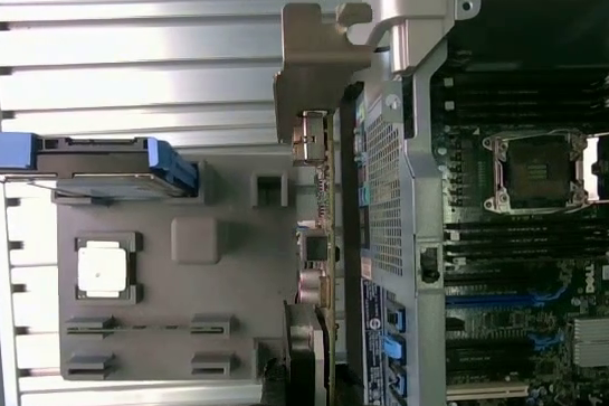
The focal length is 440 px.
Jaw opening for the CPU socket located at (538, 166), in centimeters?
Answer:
8.1 cm
